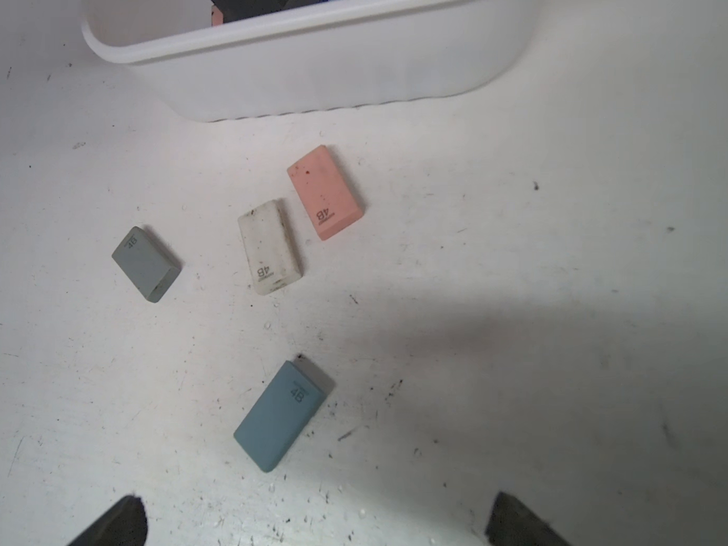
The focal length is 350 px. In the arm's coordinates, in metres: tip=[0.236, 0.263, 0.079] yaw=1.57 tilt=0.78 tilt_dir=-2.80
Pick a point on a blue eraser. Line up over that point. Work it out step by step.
Blue eraser: at (283, 411)
Where the gripper would land: (366, 474)
Offset right in the picture ≈ -0.037 m
Offset up in the picture ≈ 0.026 m
Picture right, in the arm's axes = (cos(yaw), sin(yaw)) = (cos(1.57), sin(1.57)) = (0.001, 1.000)
Picture up, in the arm's axes = (-sin(yaw), cos(yaw)) = (-1.000, 0.001)
Move = offset right · picture right + offset up · picture up = -0.037 · (0.001, 1.000) + 0.026 · (-1.000, 0.001) = (-0.026, -0.037) m
Target = tip + move = (0.236, 0.263) + (-0.026, -0.037) = (0.210, 0.226) m
Length of the move = √((-0.026)² + (-0.037)²) = 0.045 m
Lined up before the move (within 0.02 m)? 0.045 ≥ 0.02, so no
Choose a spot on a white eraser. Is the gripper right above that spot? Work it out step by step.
White eraser: at (272, 261)
Where the gripper would land: (366, 474)
Offset right in the picture ≈ -0.045 m
Offset up in the picture ≈ 0.097 m
Picture right, in the arm's axes = (cos(yaw), sin(yaw)) = (cos(1.57), sin(1.57)) = (0.001, 1.000)
Picture up, in the arm's axes = (-sin(yaw), cos(yaw)) = (-1.000, 0.001)
Move = offset right · picture right + offset up · picture up = -0.045 · (0.001, 1.000) + 0.097 · (-1.000, 0.001) = (-0.097, -0.045) m
Target = tip + move = (0.236, 0.263) + (-0.097, -0.045) = (0.139, 0.218) m
Length of the move = √((-0.097)² + (-0.045)²) = 0.107 m
Lined up (within 0.02 m)? 0.107 ≥ 0.02, so no
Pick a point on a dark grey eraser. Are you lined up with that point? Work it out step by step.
Dark grey eraser: at (150, 266)
Where the gripper would land: (366, 474)
Offset right in the picture ≈ -0.128 m
Offset up in the picture ≈ 0.105 m
Picture right, in the arm's axes = (cos(yaw), sin(yaw)) = (cos(1.57), sin(1.57)) = (0.001, 1.000)
Picture up, in the arm's axes = (-sin(yaw), cos(yaw)) = (-1.000, 0.001)
Move = offset right · picture right + offset up · picture up = -0.128 · (0.001, 1.000) + 0.105 · (-1.000, 0.001) = (-0.105, -0.128) m
Target = tip + move = (0.236, 0.263) + (-0.105, -0.128) = (0.131, 0.135) m
Length of the move = √((-0.105)² + (-0.128)²) = 0.166 m
Lined up (within 0.02 m)? 0.166 ≥ 0.02, so no
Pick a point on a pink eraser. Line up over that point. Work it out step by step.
Pink eraser: at (332, 209)
Where the gripper would land: (366, 474)
Offset right in the picture ≈ -0.012 m
Offset up in the picture ≈ 0.120 m
Picture right, in the arm's axes = (cos(yaw), sin(yaw)) = (cos(1.57), sin(1.57)) = (0.001, 1.000)
Picture up, in the arm's axes = (-sin(yaw), cos(yaw)) = (-1.000, 0.001)
Move = offset right · picture right + offset up · picture up = -0.012 · (0.001, 1.000) + 0.120 · (-1.000, 0.001) = (-0.120, -0.012) m
Target = tip + move = (0.236, 0.263) + (-0.120, -0.012) = (0.116, 0.251) m
Length of the move = √((-0.120)² + (-0.012)²) = 0.121 m
Lined up before the move (within 0.02 m)? 0.121 ≥ 0.02, so no
